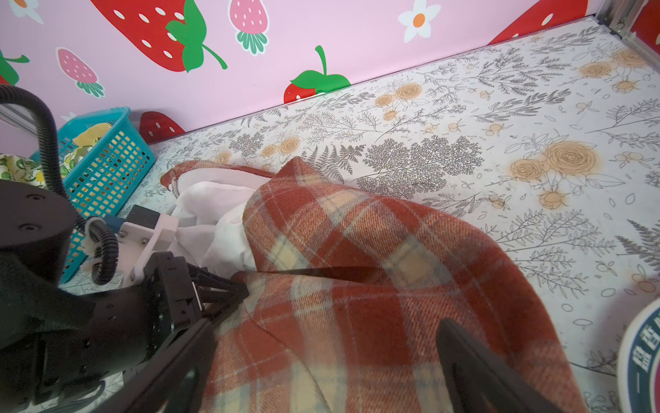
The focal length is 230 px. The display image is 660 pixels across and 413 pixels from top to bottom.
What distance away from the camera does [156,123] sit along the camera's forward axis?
585 millimetres

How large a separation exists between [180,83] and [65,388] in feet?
1.710

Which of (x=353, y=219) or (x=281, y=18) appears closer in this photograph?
(x=353, y=219)

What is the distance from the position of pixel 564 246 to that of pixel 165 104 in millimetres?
722

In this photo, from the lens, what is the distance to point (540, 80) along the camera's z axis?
1.003ft

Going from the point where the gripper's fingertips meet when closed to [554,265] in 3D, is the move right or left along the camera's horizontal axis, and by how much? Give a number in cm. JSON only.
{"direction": "right", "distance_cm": 20.1}

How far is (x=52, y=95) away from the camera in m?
0.542

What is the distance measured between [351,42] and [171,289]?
0.437 m

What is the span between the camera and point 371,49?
1.377ft

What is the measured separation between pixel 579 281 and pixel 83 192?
683mm

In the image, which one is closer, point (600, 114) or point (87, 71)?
point (600, 114)

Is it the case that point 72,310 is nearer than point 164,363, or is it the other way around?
point 164,363

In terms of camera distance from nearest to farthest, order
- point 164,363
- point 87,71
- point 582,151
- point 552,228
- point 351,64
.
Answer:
point 164,363 < point 552,228 < point 582,151 < point 351,64 < point 87,71

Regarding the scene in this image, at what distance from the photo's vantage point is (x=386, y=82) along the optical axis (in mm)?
409

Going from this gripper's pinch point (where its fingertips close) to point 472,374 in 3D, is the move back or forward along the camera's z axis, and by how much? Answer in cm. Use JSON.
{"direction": "back", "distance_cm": 2.1}

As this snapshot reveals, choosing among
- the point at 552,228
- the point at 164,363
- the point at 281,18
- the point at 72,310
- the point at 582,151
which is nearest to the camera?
the point at 164,363

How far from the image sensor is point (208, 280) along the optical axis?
226 mm

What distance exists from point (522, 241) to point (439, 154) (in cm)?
12.9

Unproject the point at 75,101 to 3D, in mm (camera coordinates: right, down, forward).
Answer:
(-597, -222, 550)

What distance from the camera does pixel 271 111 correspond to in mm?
486

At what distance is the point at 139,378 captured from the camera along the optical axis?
0.065 metres

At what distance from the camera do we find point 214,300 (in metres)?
0.226

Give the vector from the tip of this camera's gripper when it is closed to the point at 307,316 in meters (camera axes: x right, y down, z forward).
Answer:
(-0.015, 0.040, 0.099)

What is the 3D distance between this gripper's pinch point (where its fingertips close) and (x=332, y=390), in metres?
0.116

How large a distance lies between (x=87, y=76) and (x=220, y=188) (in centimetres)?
50.7

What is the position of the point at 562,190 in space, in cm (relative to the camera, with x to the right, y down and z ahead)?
(23.6, -1.0, 23.0)

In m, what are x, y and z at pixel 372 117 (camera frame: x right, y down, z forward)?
(0.075, -0.127, 0.375)
